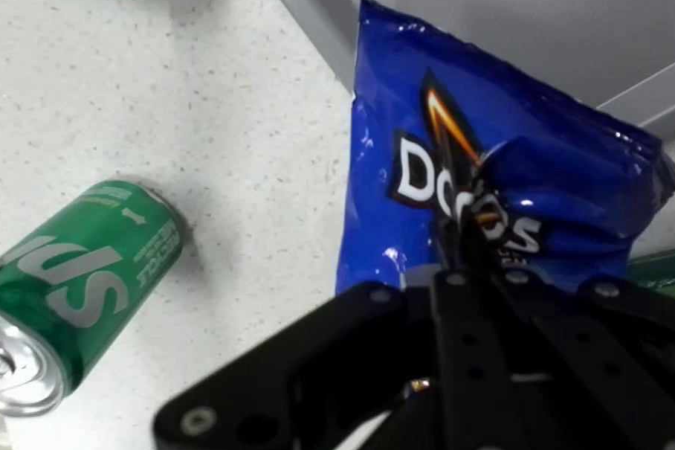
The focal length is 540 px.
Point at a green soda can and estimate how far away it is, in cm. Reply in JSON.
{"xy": [23, 328], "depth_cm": 18.6}
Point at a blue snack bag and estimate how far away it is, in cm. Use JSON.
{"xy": [562, 178], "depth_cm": 13.9}
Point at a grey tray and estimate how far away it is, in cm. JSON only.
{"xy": [661, 23], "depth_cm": 21.1}
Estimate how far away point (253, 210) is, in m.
0.28
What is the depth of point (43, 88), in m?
0.26
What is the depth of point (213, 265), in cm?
29.4
